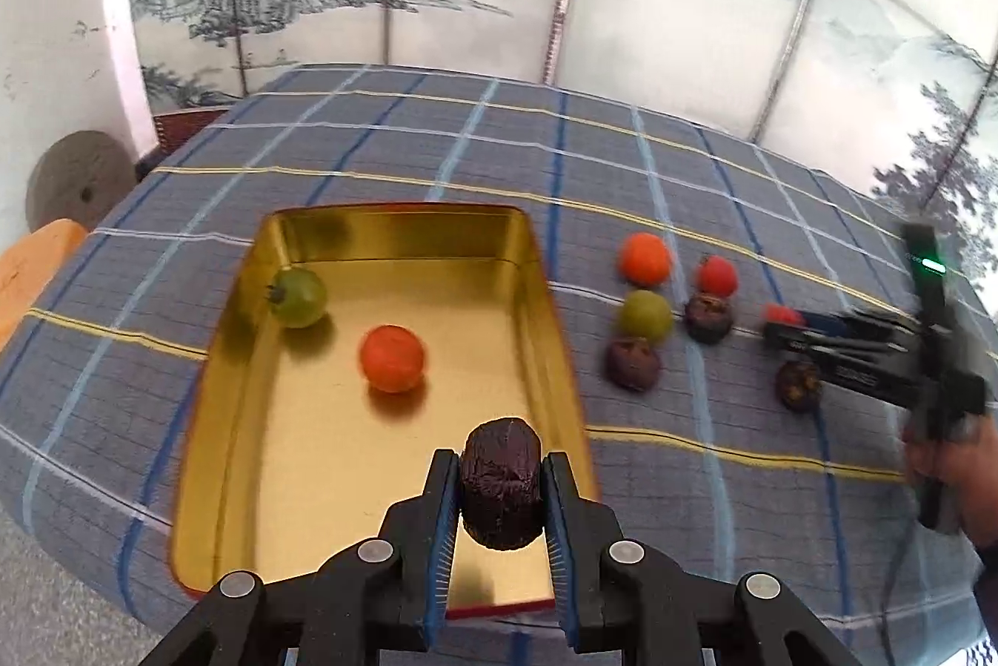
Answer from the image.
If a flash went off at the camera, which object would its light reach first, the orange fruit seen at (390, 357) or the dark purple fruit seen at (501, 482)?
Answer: The dark purple fruit
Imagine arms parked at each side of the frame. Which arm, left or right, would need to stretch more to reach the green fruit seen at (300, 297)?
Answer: Right
